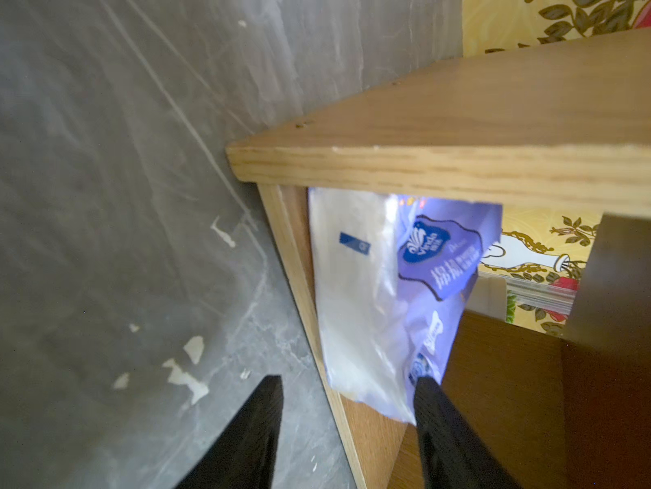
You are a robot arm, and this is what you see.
How far away does the surface at [477, 199] sit from the point where this was shot? Roughly is fine. The surface at [477, 199] sits about 6 centimetres away.
Give an estimate of the distance between the surface at [640, 414] and the surface at [260, 389]. Roughly is fine. That's roughly 22 centimetres.
What's the camera depth reading for the surface at [640, 414]? Roughly is fine. The depth is 15 centimetres.
Along the viewing direction, how far away is the surface at [199, 39]? Roughly is fine. Estimated at 9 centimetres.
am i right that the surface at [113, 138] is further from camera than the surface at [367, 25] no
